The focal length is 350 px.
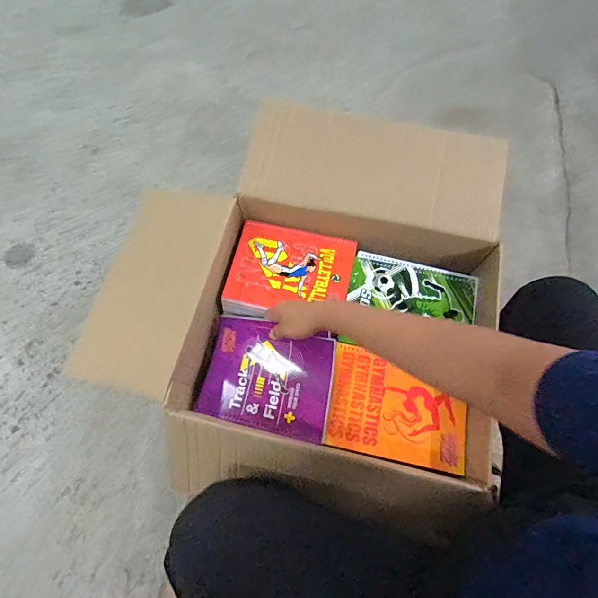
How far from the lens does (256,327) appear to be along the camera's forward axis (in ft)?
1.801

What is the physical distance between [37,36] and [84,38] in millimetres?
178

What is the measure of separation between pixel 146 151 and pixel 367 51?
2.897ft

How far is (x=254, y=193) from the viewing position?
1.837ft

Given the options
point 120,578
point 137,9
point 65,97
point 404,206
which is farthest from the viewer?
point 137,9

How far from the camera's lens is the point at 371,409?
50.9 centimetres

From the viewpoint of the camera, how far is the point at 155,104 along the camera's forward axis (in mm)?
1194

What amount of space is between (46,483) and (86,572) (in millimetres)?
211

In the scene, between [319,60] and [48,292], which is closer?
[48,292]

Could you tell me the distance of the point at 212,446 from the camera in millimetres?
469

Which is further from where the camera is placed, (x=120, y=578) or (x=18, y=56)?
(x=18, y=56)

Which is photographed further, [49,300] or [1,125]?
[1,125]

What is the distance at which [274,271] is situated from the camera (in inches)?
23.22

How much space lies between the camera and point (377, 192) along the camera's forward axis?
1.859 feet

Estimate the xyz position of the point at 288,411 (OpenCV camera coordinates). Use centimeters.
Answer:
(-1.5, 16.3, 50.8)

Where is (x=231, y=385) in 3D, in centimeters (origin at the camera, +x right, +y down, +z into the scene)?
(-10.4, 13.3, 54.0)

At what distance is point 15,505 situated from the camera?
30.91 inches

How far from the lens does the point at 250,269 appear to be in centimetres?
59.0

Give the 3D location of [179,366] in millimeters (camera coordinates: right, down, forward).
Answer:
(-168, 95, 493)

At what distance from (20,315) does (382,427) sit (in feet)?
3.217

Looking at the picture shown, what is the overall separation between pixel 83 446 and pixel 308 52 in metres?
1.424

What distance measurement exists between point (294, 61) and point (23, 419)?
4.485ft

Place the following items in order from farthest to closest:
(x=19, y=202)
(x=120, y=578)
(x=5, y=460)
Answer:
1. (x=19, y=202)
2. (x=5, y=460)
3. (x=120, y=578)
